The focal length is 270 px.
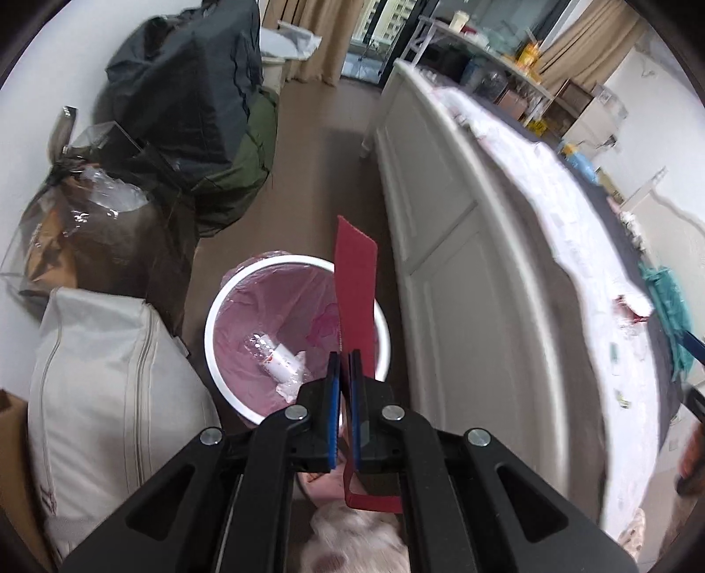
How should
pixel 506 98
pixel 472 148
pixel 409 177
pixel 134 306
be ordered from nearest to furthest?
pixel 134 306 < pixel 472 148 < pixel 409 177 < pixel 506 98

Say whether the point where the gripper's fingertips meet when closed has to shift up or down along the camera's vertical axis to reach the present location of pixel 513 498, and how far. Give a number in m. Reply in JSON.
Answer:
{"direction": "down", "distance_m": 0.019}

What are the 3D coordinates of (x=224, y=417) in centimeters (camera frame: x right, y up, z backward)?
(-27.3, -26.5, -50.4)

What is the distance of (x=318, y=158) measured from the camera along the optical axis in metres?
0.993

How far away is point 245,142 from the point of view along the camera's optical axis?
56.1cm

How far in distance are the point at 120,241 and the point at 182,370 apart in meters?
0.210

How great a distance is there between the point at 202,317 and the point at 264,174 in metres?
0.416

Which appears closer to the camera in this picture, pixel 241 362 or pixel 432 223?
pixel 241 362

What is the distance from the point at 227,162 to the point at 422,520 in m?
0.669

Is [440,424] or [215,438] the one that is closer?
[215,438]

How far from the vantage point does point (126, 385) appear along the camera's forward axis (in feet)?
0.546

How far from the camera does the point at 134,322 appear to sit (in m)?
0.188

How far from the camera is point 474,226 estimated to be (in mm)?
414

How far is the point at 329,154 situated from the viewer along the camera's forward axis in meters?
1.024

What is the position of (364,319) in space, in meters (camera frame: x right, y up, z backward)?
(0.006, -0.010, -0.109)

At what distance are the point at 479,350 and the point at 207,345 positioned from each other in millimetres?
394

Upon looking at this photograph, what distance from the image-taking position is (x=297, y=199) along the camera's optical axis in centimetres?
85.3

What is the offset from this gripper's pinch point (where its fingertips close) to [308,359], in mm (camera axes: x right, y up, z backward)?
(-86, -99, -429)

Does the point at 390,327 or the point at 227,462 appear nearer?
the point at 227,462

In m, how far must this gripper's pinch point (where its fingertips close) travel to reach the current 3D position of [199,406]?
0.233

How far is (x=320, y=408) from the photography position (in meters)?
0.080

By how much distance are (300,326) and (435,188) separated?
16.33 inches

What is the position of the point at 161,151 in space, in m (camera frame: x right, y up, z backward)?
(-0.374, 0.287, -0.385)

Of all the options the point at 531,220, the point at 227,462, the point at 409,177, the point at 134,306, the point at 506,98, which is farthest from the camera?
the point at 506,98

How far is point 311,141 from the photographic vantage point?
3.423 ft

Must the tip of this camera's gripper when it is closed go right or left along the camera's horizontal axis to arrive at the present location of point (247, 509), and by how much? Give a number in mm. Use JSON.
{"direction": "left", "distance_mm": 21}

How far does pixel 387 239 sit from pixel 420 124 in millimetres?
396
